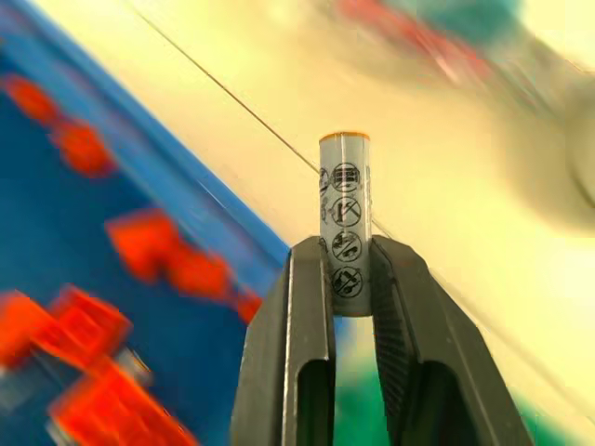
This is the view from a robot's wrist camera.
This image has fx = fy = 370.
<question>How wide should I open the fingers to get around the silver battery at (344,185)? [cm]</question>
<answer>Around 1.3 cm, I'd say.</answer>
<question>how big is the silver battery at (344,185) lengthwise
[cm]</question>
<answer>Estimated 4.8 cm.</answer>
